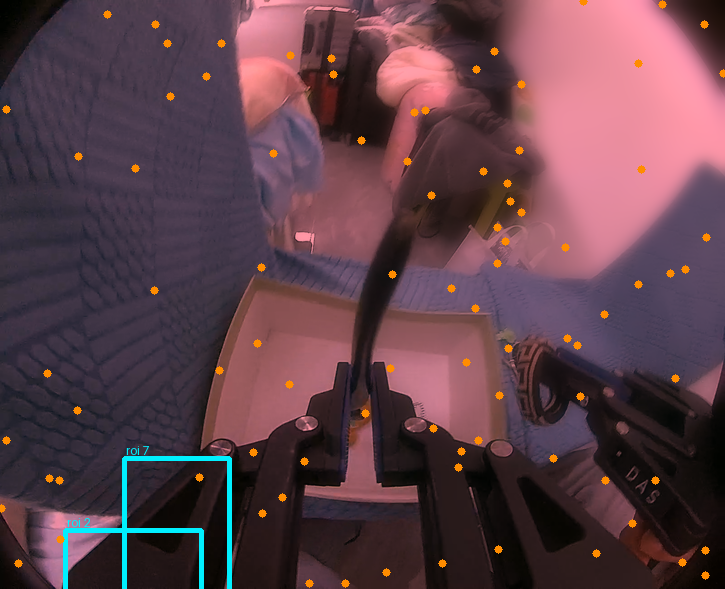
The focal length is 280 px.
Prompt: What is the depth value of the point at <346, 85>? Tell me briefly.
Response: Its depth is about 1167mm.

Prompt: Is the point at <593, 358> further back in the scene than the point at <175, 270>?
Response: yes

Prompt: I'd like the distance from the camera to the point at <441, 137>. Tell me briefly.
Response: Its depth is about 730mm.

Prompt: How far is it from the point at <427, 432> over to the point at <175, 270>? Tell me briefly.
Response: Best guess: 177mm.

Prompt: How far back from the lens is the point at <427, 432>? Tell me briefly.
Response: Somewhere near 72mm.

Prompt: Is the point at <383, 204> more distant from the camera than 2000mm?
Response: no

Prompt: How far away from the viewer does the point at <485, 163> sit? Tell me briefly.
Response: It's about 645mm away.

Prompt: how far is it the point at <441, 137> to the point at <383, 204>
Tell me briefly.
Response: 476mm

